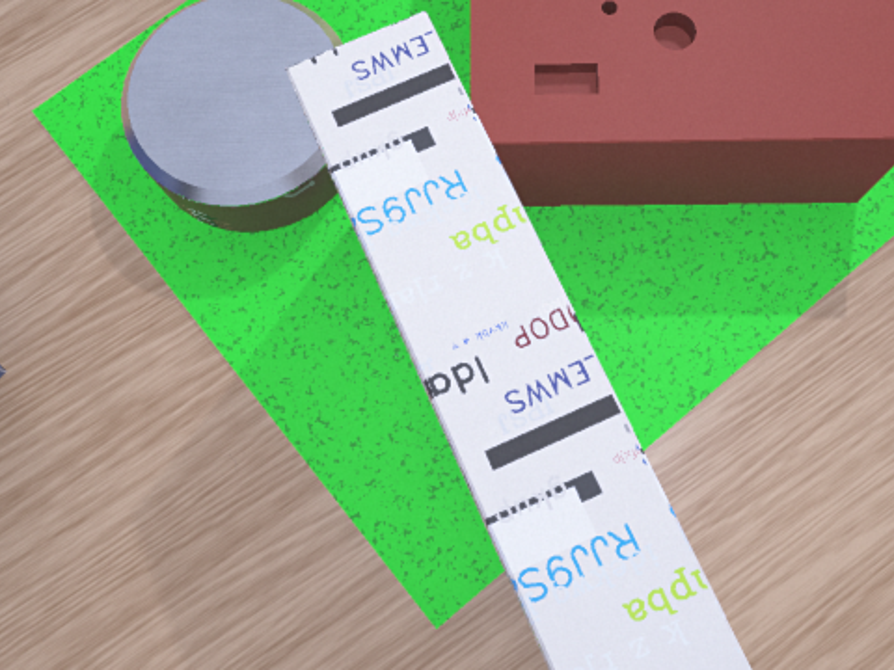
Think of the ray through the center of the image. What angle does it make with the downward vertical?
14 deg.

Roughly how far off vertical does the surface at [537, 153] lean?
0 deg.

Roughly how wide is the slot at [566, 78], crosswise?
11 mm.

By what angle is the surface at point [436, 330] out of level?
0 deg.

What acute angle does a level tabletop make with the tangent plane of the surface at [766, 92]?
0 deg.

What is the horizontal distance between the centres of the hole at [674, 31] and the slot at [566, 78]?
40 mm.

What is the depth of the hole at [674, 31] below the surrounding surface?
8 mm.

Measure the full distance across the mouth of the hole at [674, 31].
14 mm.

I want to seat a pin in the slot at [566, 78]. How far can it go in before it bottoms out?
6 mm.

